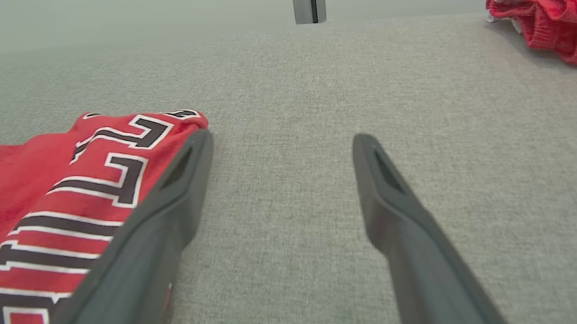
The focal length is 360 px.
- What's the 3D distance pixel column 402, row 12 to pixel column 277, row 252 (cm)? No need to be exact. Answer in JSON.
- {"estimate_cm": 62}
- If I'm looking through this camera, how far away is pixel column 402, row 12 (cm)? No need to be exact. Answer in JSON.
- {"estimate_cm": 66}
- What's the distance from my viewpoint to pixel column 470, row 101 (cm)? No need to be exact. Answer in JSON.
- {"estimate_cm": 25}
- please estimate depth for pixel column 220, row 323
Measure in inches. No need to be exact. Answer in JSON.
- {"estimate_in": 7}
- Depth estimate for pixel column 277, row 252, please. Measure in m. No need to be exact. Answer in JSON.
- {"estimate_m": 0.18}
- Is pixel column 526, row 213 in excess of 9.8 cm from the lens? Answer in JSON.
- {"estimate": true}
